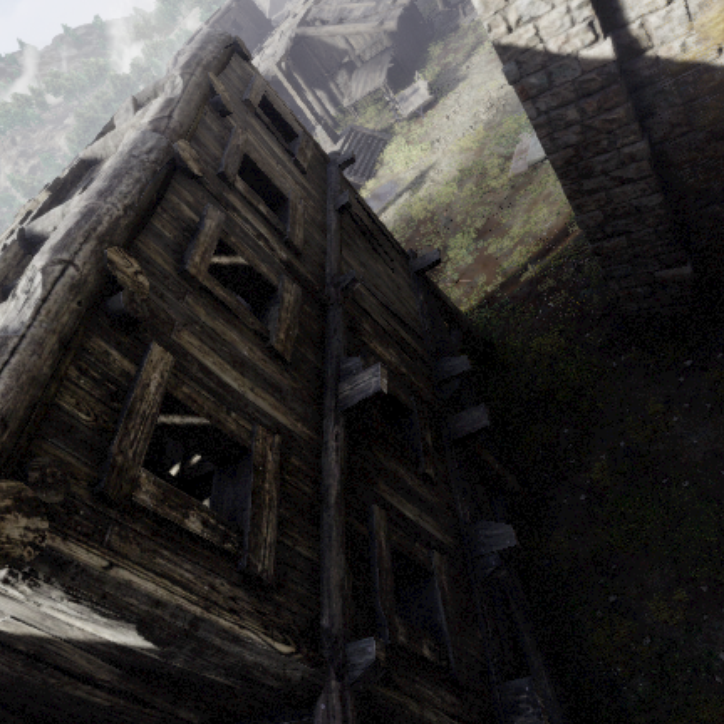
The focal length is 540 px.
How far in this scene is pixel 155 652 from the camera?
3.05 metres

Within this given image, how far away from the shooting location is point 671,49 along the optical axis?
7.79 m

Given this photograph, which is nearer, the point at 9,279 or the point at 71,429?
the point at 71,429

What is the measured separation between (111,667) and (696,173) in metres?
10.2

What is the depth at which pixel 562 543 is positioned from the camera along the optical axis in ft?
31.6

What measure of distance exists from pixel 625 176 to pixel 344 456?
698cm

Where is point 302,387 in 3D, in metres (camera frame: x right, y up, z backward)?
(-0.64, -0.28, -5.52)

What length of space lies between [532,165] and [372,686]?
18.5 meters

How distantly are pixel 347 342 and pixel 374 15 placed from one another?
32884 mm

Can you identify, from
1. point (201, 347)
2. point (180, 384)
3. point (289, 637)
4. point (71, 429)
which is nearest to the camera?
point (71, 429)

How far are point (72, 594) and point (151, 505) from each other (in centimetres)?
69

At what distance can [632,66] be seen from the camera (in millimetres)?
8085

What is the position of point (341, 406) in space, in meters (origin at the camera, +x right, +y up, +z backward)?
(-0.25, -0.48, -5.67)

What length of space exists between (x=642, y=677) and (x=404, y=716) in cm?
485

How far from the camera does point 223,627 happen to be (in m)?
3.19

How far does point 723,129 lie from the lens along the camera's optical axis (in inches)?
331

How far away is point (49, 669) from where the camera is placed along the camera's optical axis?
128 inches

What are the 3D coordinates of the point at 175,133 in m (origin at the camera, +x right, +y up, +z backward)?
(-2.04, 2.46, -5.73)

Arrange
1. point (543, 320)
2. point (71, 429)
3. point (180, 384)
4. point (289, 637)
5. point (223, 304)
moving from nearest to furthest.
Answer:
1. point (71, 429)
2. point (289, 637)
3. point (180, 384)
4. point (223, 304)
5. point (543, 320)

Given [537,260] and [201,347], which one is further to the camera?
[537,260]

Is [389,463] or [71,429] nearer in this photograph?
[71,429]

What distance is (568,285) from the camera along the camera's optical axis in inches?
572

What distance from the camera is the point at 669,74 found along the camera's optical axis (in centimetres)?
801
